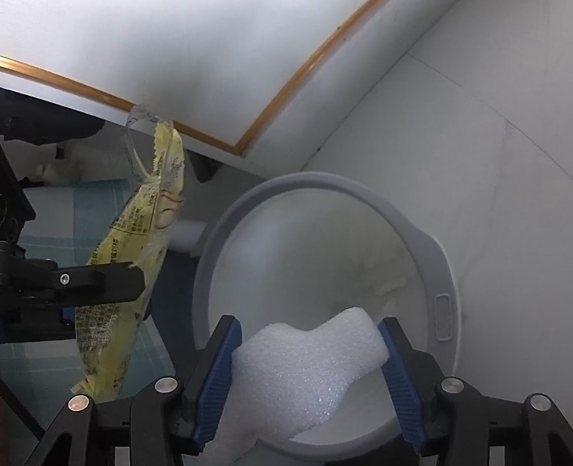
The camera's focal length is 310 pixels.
| white bin (x, y) | x=423, y=265 |
| the surface at x=375, y=22 z-depth | 34cm |
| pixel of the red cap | no red cap visible |
| distance camera to the surface at x=79, y=175 | 148cm |
